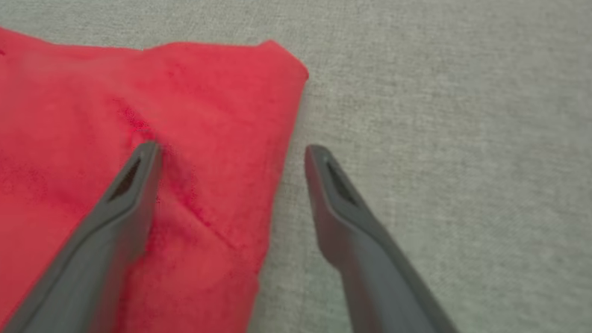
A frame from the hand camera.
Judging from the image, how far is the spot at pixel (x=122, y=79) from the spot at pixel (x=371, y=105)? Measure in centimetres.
approx. 9.6 cm
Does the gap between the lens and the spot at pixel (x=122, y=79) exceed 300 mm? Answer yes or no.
no
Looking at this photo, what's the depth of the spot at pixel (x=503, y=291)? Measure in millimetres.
approx. 109 mm
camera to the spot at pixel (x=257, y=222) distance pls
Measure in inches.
approx. 4.1 in
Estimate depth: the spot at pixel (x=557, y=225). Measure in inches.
approx. 4.7 in
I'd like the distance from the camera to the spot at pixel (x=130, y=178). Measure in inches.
approx. 3.4 in
